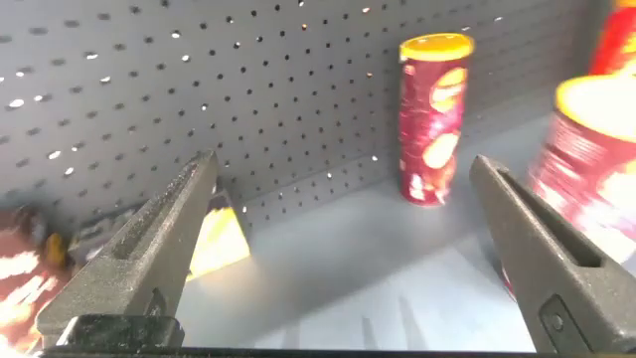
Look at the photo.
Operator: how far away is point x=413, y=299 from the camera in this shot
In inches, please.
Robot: Roughly 13.3 inches
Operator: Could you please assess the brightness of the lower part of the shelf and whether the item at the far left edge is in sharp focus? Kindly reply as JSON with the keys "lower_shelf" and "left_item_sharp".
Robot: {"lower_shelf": "bright", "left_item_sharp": false}
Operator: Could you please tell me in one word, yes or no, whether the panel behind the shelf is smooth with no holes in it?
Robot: No
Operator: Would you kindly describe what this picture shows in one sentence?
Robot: A gripper with two dark jaws is reaching toward a grey shelf with a perforated back panel, where red cylindrical containers with yellow lids stand on the right and other packaged items sit on the left.
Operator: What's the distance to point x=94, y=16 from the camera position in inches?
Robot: Roughly 10.5 inches
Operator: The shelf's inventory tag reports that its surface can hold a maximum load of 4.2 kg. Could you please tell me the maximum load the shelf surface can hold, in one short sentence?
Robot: The shelf surface can hold a maximum load of 4.2 kg.
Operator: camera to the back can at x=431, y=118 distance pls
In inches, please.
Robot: Roughly 14.5 inches
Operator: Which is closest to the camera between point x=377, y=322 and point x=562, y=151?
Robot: Point x=562, y=151
